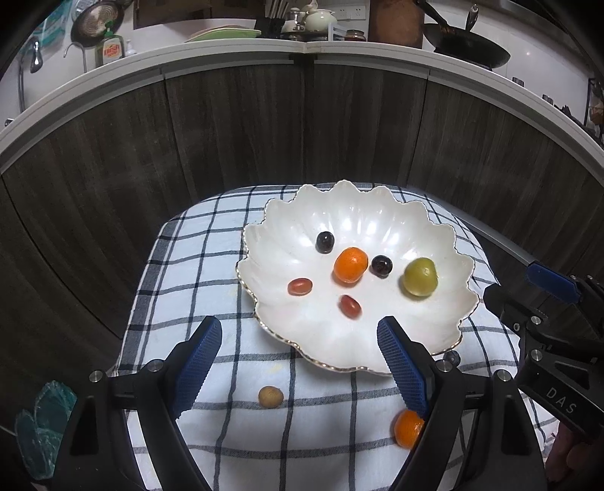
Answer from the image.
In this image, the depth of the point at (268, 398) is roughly 18.2 cm.
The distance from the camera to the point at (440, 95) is 37.2 cm.
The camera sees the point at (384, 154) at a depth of 58.3 cm.
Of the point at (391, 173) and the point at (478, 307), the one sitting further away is the point at (391, 173).
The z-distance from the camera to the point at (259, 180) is 69.5 cm.
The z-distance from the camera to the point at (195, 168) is 50.0 cm.
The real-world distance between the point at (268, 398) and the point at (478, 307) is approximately 30.0 cm.
